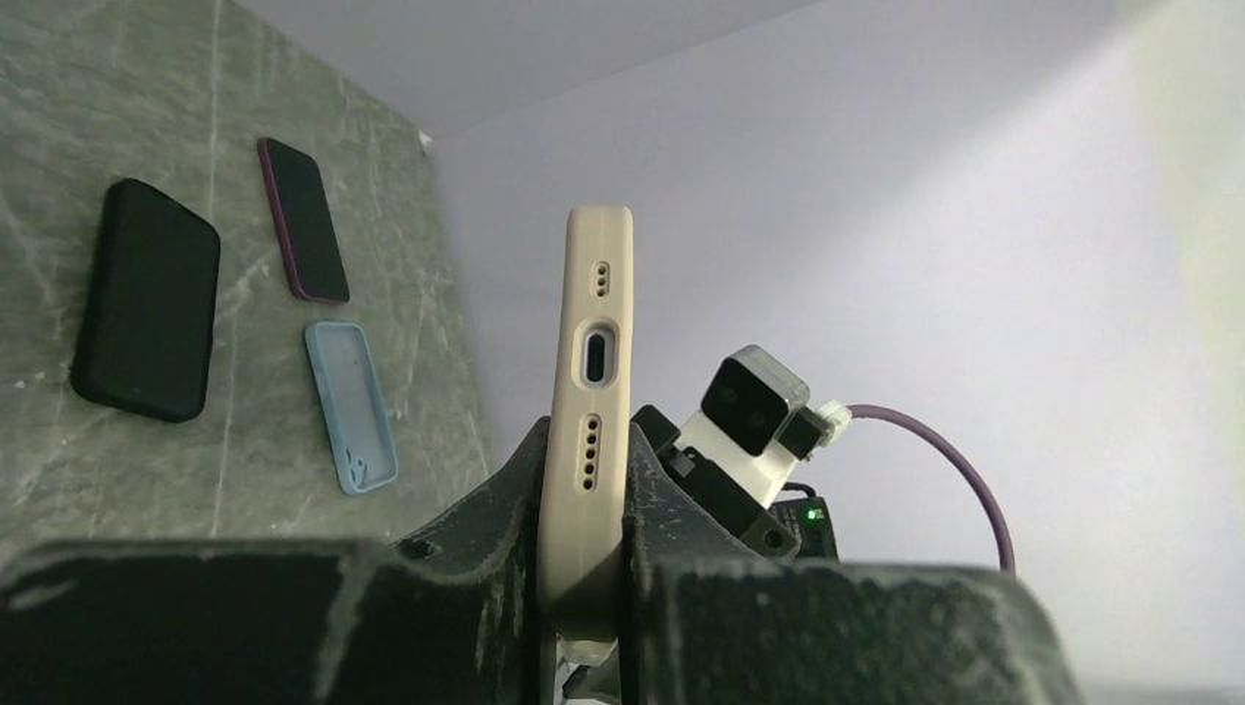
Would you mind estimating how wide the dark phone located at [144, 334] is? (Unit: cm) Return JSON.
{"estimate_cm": 7.4}
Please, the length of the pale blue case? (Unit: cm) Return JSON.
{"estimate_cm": 15.6}
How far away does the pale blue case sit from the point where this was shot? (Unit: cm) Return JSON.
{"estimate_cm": 57.2}
